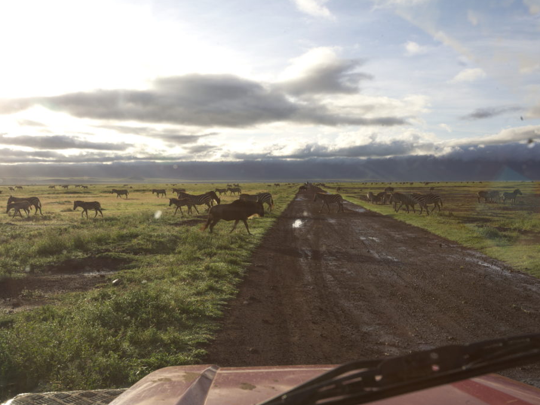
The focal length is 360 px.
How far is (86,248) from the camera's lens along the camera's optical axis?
46.9 ft

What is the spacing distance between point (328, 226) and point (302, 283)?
41.0ft

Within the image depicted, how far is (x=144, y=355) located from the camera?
18.5 ft

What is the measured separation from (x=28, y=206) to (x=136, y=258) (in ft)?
87.1

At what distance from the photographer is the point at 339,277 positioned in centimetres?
1018

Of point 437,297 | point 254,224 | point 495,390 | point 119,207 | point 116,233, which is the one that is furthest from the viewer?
point 119,207

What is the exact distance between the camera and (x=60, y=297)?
8.87 metres

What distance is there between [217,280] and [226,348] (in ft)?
13.2

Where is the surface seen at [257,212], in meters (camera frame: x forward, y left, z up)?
(19.20, 0.65, -0.54)

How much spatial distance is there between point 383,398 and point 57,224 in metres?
27.3

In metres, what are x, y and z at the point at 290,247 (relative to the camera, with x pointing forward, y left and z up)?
(15.03, -0.85, -1.89)

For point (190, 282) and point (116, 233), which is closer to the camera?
point (190, 282)

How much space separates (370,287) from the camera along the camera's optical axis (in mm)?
9165

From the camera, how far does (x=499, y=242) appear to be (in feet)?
48.9

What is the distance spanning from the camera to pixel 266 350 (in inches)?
225

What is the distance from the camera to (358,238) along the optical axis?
17.1 metres

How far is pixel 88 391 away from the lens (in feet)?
9.94

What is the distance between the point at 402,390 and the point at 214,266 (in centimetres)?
982

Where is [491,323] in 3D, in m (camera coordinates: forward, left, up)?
(6.58, -4.19, -2.29)

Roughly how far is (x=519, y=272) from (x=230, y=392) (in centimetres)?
1126

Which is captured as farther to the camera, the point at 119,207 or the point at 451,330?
the point at 119,207

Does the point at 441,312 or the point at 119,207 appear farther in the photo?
the point at 119,207

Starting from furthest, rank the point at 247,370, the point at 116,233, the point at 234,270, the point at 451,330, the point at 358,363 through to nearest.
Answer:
1. the point at 116,233
2. the point at 234,270
3. the point at 451,330
4. the point at 247,370
5. the point at 358,363
